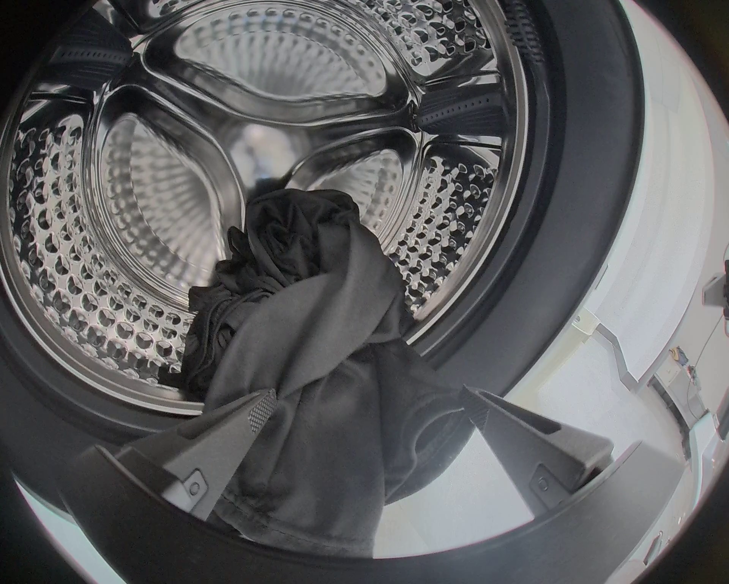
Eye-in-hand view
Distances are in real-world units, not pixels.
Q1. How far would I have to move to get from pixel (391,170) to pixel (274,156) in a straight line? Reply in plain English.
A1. ~19.6 centimeters

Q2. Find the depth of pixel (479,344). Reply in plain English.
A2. Close to 12.0 centimeters.

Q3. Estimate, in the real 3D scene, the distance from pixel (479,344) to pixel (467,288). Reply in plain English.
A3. The distance is about 4.2 centimeters.

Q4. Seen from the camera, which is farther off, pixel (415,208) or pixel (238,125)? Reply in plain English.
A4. Pixel (415,208) is more distant.

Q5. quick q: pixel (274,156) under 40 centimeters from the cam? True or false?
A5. true

